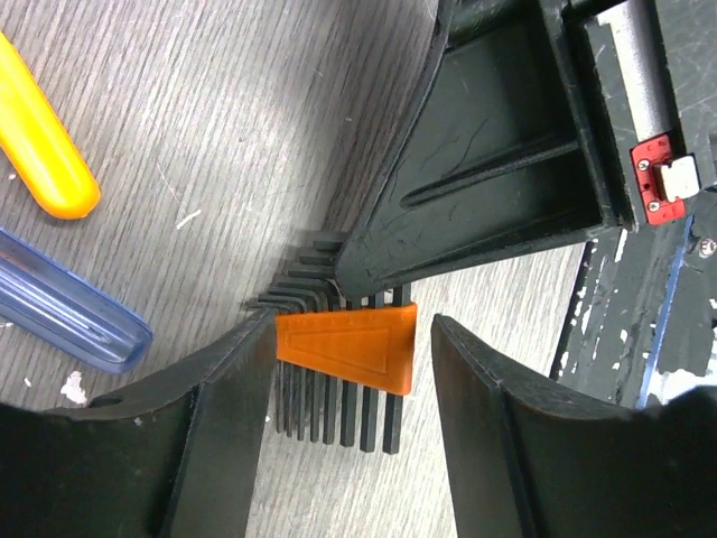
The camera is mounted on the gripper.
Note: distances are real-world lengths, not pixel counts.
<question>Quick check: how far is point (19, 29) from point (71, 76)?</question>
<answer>Looks like 1.7 cm.</answer>
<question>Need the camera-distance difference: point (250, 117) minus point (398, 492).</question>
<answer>Approximately -2.9 cm.</answer>
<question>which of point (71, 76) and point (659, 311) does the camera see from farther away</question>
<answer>Point (659, 311) sits farther back.</answer>
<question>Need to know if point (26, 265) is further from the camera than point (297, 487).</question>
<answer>No</answer>
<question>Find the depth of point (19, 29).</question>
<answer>12.9 cm, roughly.</answer>
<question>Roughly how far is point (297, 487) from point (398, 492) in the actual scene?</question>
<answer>They're about 4.5 cm apart.</answer>
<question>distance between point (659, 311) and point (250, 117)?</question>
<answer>Straight line: 23.0 cm.</answer>
